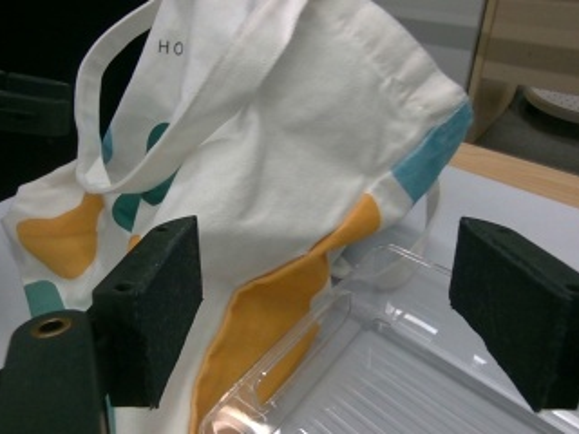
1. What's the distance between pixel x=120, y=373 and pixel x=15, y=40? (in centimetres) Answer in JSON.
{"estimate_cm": 126.3}
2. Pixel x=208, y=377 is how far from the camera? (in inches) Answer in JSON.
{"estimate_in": 8.0}
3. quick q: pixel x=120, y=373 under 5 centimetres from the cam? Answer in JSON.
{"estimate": false}
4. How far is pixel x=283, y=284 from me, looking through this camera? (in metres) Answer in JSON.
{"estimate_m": 0.221}
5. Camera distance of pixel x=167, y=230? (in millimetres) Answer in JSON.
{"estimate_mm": 91}
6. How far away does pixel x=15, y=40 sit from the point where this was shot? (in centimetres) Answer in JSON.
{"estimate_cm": 101.6}
